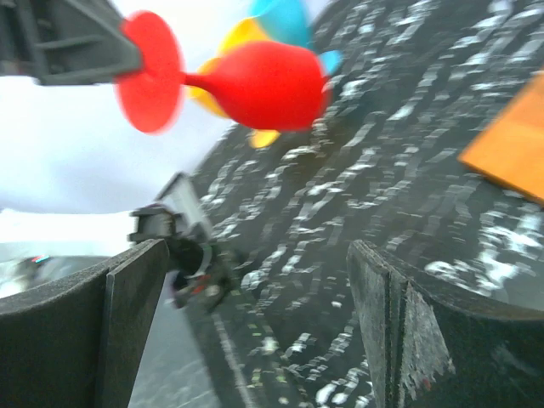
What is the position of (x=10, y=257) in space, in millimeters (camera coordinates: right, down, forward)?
(-368, 71, 464)

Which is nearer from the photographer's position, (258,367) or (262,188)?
(258,367)

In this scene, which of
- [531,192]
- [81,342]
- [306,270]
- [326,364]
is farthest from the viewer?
[306,270]

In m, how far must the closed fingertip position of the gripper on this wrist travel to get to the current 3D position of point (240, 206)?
0.469

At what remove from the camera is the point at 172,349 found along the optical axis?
0.562 m

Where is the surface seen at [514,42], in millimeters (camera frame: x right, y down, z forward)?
(296, -201, 404)

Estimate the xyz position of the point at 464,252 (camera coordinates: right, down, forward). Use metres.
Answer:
(0.195, 0.045, 0.336)

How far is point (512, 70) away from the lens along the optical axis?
1.279ft

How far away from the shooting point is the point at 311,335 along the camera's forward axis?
0.406 m

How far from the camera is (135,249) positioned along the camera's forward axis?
4.81 inches

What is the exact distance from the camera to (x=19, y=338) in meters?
0.060

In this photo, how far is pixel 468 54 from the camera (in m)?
0.439

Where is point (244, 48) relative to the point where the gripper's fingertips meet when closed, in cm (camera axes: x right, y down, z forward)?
(-1.5, -14.9, 12.7)

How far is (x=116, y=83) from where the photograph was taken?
23.3cm

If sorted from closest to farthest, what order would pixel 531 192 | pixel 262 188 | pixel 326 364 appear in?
pixel 531 192, pixel 326 364, pixel 262 188

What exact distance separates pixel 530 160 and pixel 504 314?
330mm

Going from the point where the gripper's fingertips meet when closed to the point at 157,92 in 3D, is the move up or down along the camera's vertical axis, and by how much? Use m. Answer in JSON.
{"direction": "up", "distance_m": 0.091}

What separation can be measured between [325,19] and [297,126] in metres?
0.525

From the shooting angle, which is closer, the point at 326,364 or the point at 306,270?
the point at 326,364

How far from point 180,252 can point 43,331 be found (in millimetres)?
486

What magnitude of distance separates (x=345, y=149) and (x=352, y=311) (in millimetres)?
242

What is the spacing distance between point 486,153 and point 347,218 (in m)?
0.176

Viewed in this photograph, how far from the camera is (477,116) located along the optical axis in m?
0.392

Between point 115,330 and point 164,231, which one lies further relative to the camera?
point 164,231

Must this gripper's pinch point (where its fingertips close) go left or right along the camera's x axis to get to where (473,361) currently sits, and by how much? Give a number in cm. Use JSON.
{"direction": "right", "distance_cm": 4.5}

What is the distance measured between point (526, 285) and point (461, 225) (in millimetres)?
80

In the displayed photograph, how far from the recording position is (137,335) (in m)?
0.115
